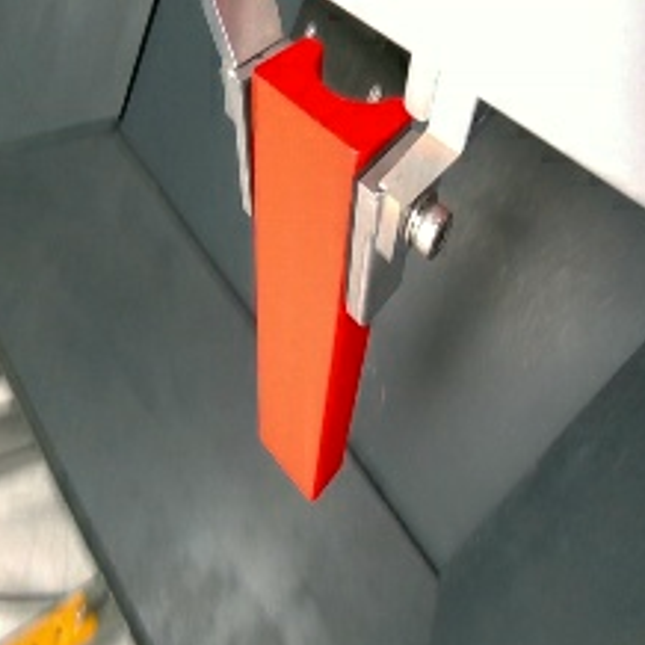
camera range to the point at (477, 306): 357 millimetres
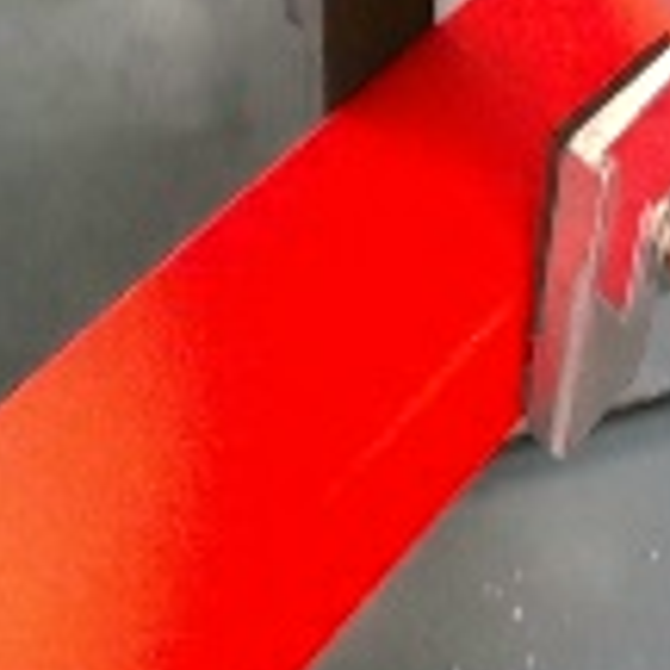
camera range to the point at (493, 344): 141 millimetres
